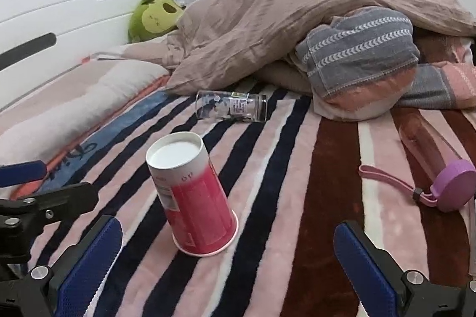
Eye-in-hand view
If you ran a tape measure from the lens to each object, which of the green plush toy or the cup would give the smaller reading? the cup
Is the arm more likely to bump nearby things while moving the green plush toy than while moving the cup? yes
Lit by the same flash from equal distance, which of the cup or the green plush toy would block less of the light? the cup
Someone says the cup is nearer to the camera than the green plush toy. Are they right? yes
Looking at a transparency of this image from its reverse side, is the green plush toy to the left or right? right
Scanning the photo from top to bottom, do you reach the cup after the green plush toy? yes
